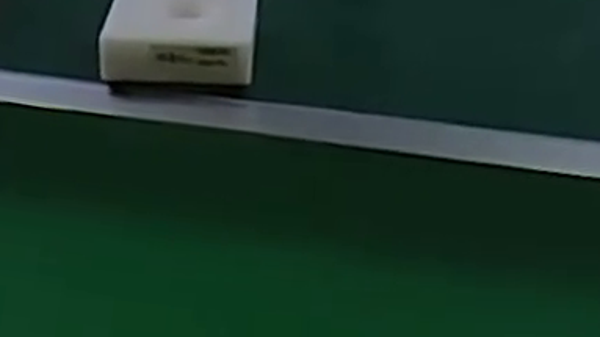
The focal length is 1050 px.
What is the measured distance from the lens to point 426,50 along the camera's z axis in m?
2.391

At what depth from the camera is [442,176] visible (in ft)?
3.549

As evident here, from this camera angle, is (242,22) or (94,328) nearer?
(242,22)

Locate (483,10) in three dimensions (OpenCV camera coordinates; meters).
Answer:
(0.387, -0.339, 2.312)

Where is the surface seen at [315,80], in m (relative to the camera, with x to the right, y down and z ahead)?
(0.034, -0.202, 2.435)

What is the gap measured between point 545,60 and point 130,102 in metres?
1.660

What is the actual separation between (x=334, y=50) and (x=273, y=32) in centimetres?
14.5

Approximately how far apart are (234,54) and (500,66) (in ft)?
5.361

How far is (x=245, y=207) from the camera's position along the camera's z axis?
121.5 cm

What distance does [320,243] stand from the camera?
1.175 metres

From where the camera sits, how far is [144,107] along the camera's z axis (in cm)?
82.8

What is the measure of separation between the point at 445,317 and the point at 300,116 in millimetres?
350

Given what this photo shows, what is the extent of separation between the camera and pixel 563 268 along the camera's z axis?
0.992 metres

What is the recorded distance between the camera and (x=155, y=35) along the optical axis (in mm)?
797

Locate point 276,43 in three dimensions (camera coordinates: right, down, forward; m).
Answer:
(-0.054, -0.285, 2.394)

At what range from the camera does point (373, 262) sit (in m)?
1.147

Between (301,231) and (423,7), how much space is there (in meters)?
1.257

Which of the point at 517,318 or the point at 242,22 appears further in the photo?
the point at 517,318

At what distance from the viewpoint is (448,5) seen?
2328mm

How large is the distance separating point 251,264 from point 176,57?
443 mm
